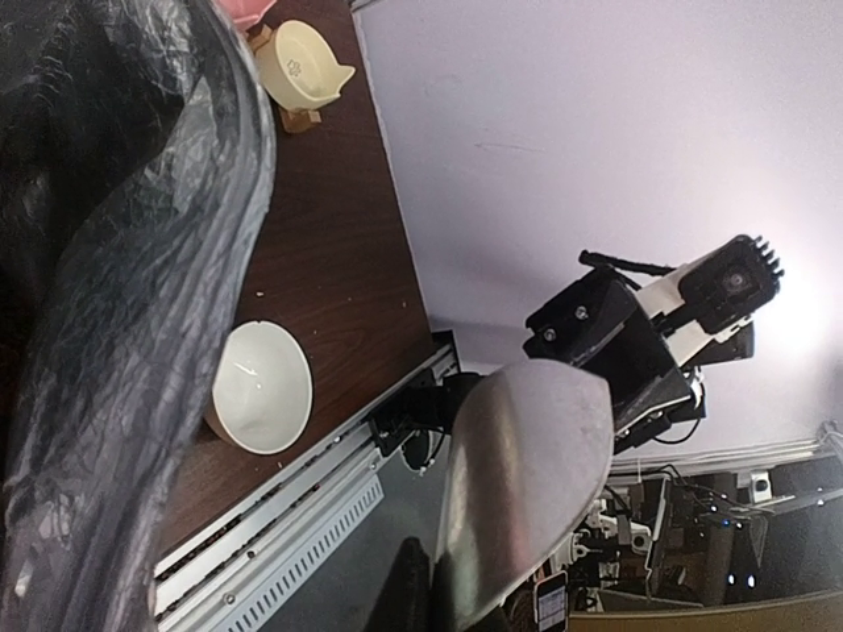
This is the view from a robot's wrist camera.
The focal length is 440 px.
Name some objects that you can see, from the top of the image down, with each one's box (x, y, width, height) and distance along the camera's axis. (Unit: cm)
- white bowl: [256, 20, 100, 92], 50.5 cm
- wooden block: [248, 24, 25, 29], 42.6 cm
- wooden block: [279, 108, 42, 26], 50.3 cm
- white bowl: [205, 321, 107, 133], 41.5 cm
- smartphone: [533, 571, 35, 61], 70.5 cm

